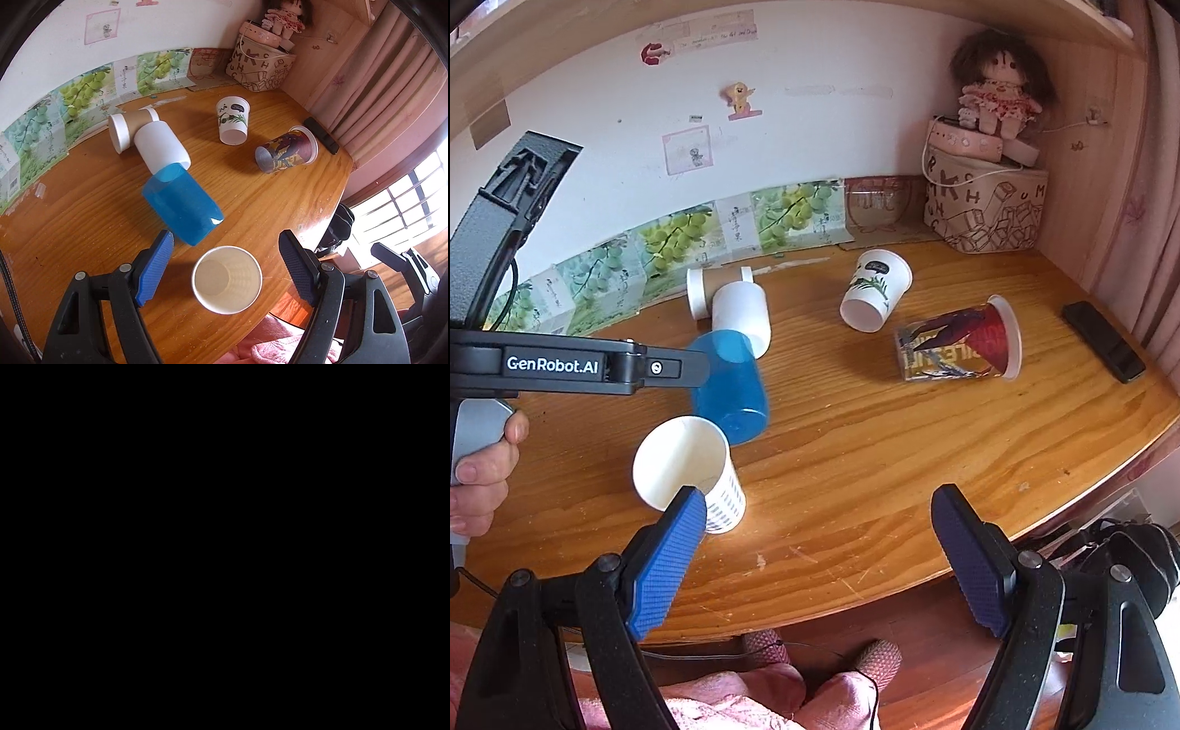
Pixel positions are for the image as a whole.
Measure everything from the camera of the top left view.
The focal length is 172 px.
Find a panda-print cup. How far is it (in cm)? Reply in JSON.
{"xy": [232, 120], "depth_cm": 30.4}
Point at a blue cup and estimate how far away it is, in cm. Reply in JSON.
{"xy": [182, 207], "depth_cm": 20.6}
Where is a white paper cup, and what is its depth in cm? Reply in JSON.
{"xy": [227, 280], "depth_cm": 21.7}
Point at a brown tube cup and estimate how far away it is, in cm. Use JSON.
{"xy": [126, 128], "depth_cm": 22.7}
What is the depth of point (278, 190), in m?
0.328
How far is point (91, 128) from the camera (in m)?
0.268
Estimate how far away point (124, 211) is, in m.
0.227
